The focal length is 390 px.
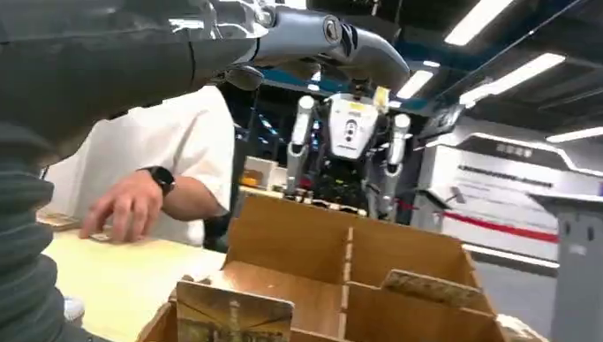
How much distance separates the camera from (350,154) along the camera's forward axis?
2058mm

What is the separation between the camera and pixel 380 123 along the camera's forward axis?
2.100 m

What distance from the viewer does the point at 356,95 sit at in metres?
2.105

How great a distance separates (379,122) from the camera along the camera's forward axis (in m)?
2.089

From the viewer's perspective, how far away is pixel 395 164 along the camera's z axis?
206.8 cm

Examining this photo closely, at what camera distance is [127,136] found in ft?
2.640
